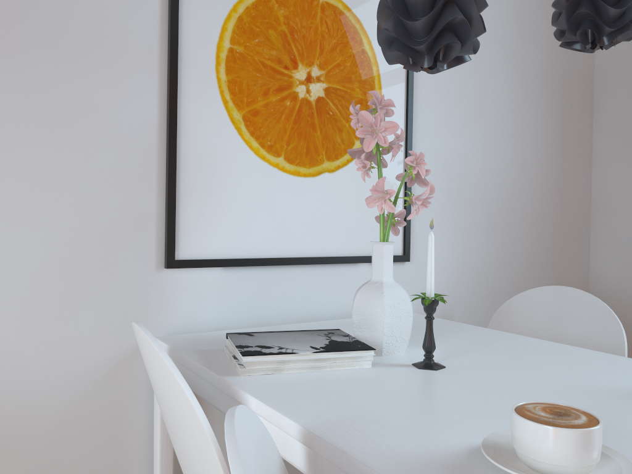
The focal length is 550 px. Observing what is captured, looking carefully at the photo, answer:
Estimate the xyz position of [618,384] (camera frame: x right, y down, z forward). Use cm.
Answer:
(57, 27, 98)

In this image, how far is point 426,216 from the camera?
1814 mm

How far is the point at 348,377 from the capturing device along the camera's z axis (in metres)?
0.99

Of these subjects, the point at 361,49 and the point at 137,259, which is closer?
the point at 137,259

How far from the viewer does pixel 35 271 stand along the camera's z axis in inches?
47.0

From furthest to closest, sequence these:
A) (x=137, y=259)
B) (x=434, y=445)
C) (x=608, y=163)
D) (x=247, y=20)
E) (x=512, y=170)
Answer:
(x=608, y=163) → (x=512, y=170) → (x=247, y=20) → (x=137, y=259) → (x=434, y=445)

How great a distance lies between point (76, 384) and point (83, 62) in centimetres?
73

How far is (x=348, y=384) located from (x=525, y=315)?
1019 millimetres

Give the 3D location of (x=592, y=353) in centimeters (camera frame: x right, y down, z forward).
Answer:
(65, 27, 121)

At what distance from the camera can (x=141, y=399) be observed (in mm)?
1324

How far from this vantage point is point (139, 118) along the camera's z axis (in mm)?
1308

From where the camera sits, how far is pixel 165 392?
0.90 meters

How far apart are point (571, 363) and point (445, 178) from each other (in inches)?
34.0

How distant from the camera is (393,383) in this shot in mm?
956

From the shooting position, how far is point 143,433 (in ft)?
4.36

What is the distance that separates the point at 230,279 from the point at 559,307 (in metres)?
1.01

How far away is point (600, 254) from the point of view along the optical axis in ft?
7.51

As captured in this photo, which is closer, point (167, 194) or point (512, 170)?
point (167, 194)

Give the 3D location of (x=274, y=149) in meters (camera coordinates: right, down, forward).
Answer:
(-0.07, -0.22, 1.49)

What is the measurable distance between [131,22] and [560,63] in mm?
1702

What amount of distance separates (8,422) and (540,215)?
1.90 metres

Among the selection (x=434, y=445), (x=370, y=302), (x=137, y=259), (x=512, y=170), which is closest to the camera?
(x=434, y=445)

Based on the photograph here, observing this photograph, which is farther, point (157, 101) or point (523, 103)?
point (523, 103)
